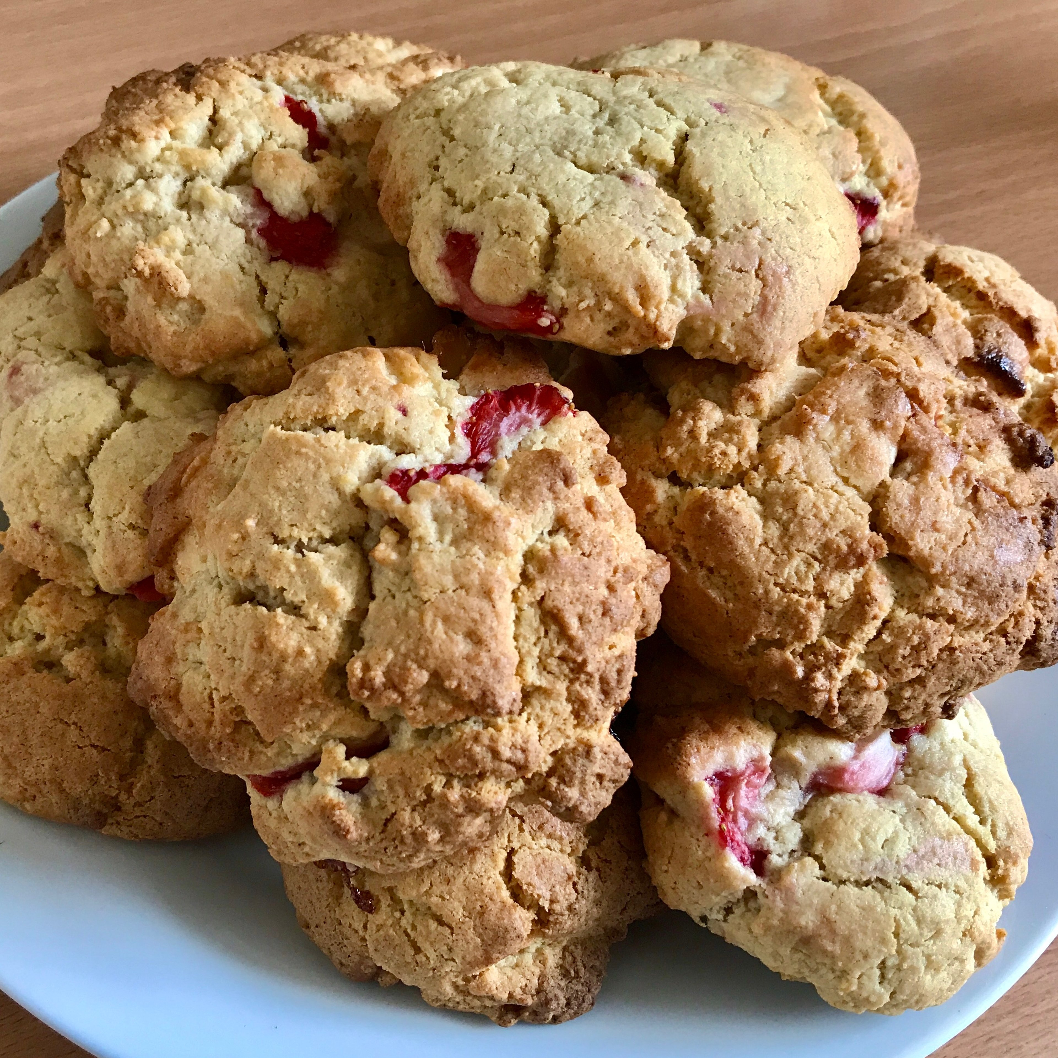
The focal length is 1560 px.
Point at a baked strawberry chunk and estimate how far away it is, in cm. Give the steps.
Pixel: (490, 431)
Edges: (395, 490), (555, 388)
Size in pixels = sqrt((555 - 395)**2 + (490 - 388)**2) = 190 px
True size ~ 2.9 cm
Distance from the camera = focal length * true size / size in pixels = 1560 * 2.9 / 190 = 23.8 cm
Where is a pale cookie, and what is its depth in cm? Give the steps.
Pixel: (401, 602)
Edges: (278, 856), (524, 348)
Size in pixels = sqrt((524 - 278)**2 + (856 - 348)**2) = 564 px
True size ~ 8.3 cm
Distance from the camera = focal length * true size / size in pixels = 1560 * 8.3 / 564 = 23.0 cm
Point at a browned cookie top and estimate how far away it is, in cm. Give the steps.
Pixel: (616, 211)
Edges: (370, 160), (853, 261)
Size in pixels = sqrt((853 - 370)**2 + (261 - 160)**2) = 493 px
True size ~ 7.7 cm
Distance from the camera = focal length * true size / size in pixels = 1560 * 7.7 / 493 = 24.4 cm
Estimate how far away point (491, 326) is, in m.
0.246
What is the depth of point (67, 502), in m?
0.255
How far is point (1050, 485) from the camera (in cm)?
25.8
